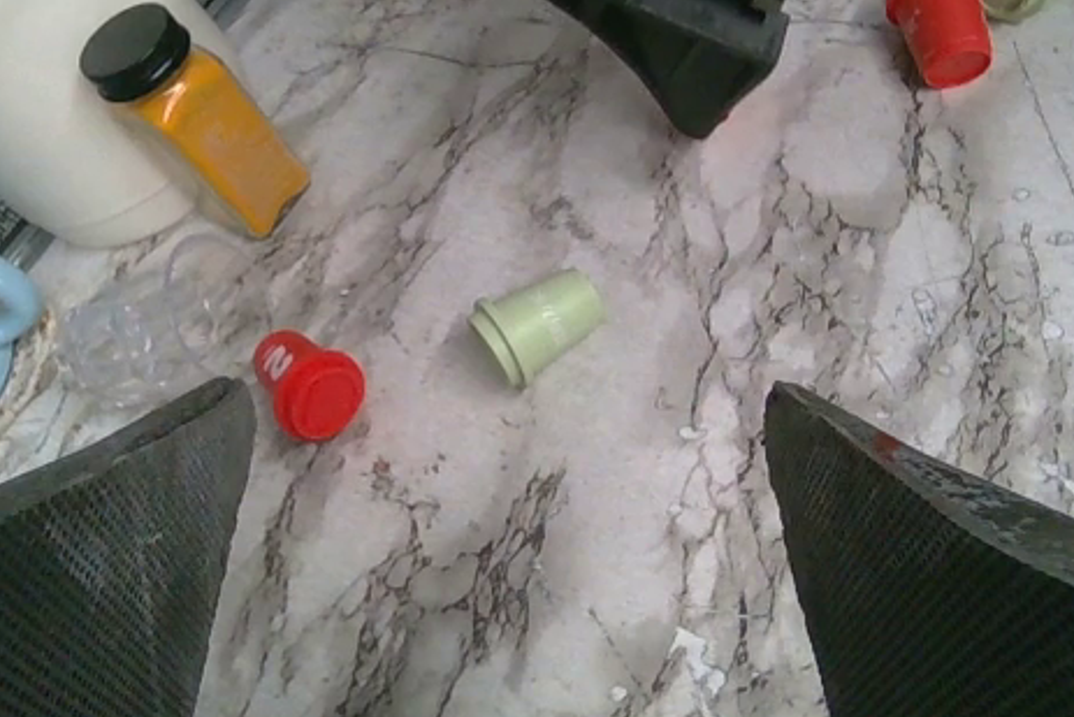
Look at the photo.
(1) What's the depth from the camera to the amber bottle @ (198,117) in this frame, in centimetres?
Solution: 37.2
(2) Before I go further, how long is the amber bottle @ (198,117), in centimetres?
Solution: 10.9
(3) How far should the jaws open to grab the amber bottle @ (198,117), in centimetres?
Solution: 3.9
